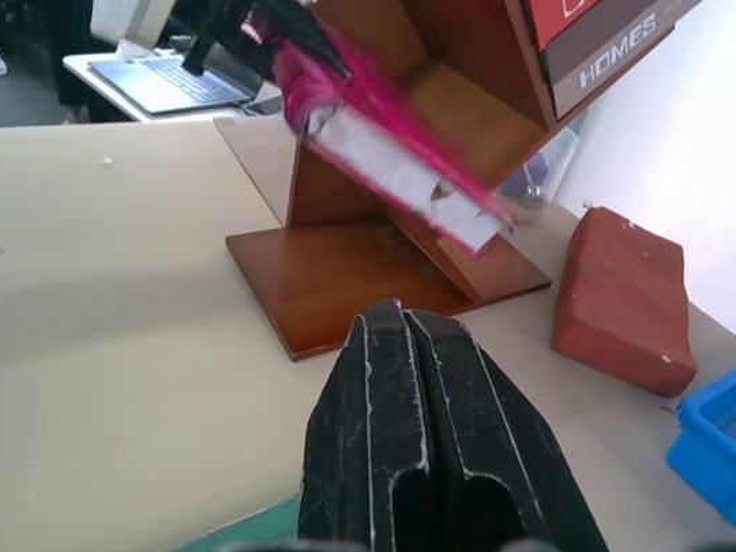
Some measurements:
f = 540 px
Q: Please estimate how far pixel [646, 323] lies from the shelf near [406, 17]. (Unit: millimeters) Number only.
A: 336
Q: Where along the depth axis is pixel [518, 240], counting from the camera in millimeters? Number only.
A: 642
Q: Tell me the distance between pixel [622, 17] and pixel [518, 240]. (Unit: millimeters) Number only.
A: 330
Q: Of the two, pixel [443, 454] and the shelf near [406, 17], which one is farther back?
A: shelf near [406, 17]
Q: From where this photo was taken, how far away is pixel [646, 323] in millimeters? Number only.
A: 481
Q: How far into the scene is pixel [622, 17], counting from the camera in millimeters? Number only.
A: 335
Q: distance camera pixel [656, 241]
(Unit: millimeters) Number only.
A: 605
